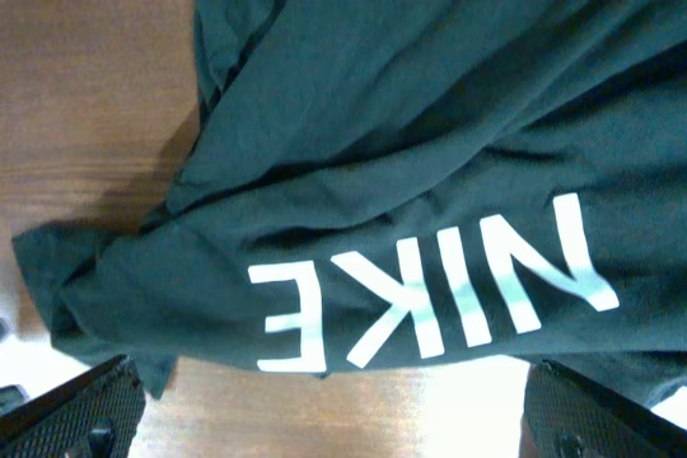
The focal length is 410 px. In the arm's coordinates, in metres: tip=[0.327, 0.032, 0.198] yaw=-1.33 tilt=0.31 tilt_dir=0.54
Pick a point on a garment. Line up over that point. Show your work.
Garment: at (457, 192)
Spot straight below the gripper: (361, 242)
Gap right in the picture ≈ 0.062 m
Gap up in the picture ≈ 0.035 m
Picture right, in the arm's axes = (cos(yaw), sin(yaw)) = (cos(-1.33), sin(-1.33)) = (0.238, -0.971)
Picture up, in the arm's axes = (-sin(yaw), cos(yaw)) = (0.971, 0.238)
Move = gap right * picture right + gap up * picture up = 0.062 * (0.238, -0.971) + 0.035 * (0.971, 0.238) = (0.049, -0.052) m
New position = tip + move = (0.327, 0.032) + (0.049, -0.052) = (0.376, -0.020) m
Distance to move = sqrt(0.049^2 + (-0.052)^2) = 0.071 m
Lined up before the move (within 0.02 m)? 0.071 >= 0.02, so no
